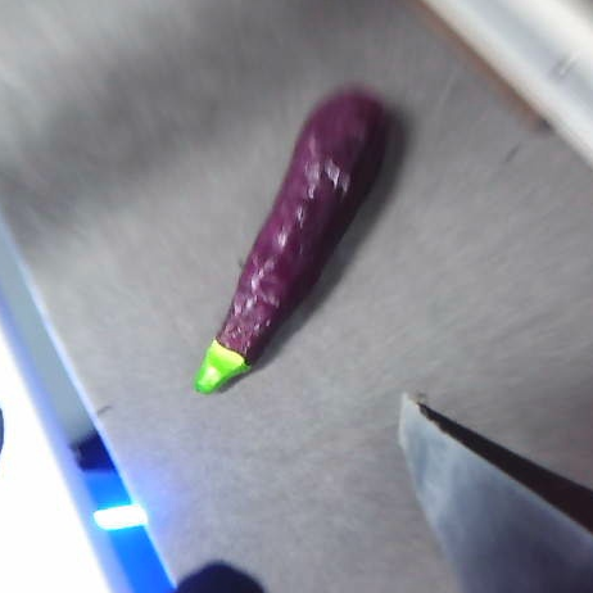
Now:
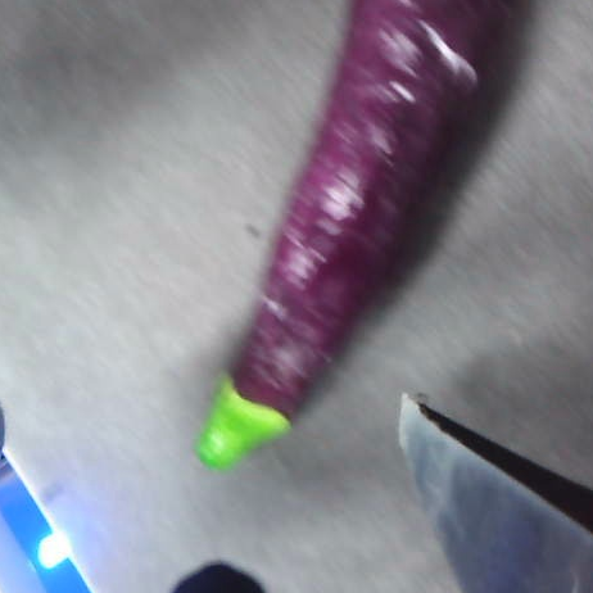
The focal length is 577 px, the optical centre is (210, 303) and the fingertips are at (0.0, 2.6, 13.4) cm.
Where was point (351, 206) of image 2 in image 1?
[285, 245]
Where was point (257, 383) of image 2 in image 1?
[231, 338]
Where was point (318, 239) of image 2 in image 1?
[270, 261]
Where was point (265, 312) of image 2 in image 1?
[239, 299]
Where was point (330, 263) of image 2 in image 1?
[275, 274]
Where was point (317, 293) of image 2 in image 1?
[267, 289]
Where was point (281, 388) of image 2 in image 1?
[244, 342]
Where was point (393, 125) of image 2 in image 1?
[307, 207]
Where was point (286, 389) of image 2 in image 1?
[248, 343]
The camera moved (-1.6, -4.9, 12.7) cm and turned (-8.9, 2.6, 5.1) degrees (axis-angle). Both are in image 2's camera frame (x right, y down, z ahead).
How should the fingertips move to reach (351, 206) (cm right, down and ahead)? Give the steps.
In image 1: (285, 245)
Lens distortion: small
Corrected for the turn = (285, 245) rotated by (8.9, -2.6, -5.1) degrees = (251, 147)
Shift in x = 251 − 351 = -100 px
Pixels from centre = 251 − 210 = 41 px
Depth = (focal length × move right − pixels from centre × move ahead) / shift = (577 × (-1.6) − 41 × 12.7) / (-100) = (-923.2 − 520.7) / (-100) = -1443.9 / (-100) = 14.4 cm
Right of the camera = (x − centre x) × depth / focal length = (351 − 210) × 14.4 / 577 = 3.5 cm
Down from the camera = (y − centre y) × depth / focal length = (206 − 303) × 14.4 / 577 = -2.4 cm
From the fingertips = (right, down, depth) − fingertips = (3.5, -2.4, 14.4) − (0.0, 2.6, 13.4) = (3.5, -5.0, 1.0) cm
Between the fingers? no
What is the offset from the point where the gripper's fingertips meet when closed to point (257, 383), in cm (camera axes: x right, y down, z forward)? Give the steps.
In image 1: (231, 338)
Lens distortion: small
Corrected for the turn = (231, 338) rotated by (8.9, -2.6, -5.1) degrees = (204, 247)
Shift in y = 247 − 383 = -136 px
Pixels from centre = 247 − 303 = -56 px
Depth = (focal length × move down − pixels from centre × move ahead) / shift = (577 × (-4.9) − (-56) × 12.7) / (-136) = (-2827.3 − (-711.2)) / (-136) = -2116.1 / (-136) = 15.6 cm
Right of the camera = (x − centre x) × depth / focal length = (257 − 210) × 15.6 / 577 = 1.3 cm
Down from the camera = (y − centre y) × depth / focal length = (383 − 303) × 15.6 / 577 = 2.2 cm
From the fingertips = (right, down, depth) − fingertips = (1.3, 2.2, 15.6) − (0.0, 2.6, 13.4) = (1.3, -0.4, 2.2) cm
Between the fingers? no
